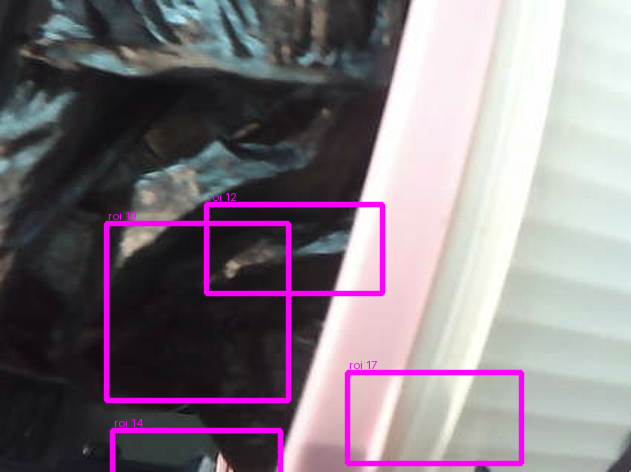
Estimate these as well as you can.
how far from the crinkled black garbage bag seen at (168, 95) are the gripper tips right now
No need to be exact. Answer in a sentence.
The gap from the gripper tips to the crinkled black garbage bag seen at (168, 95) is around 3 inches.
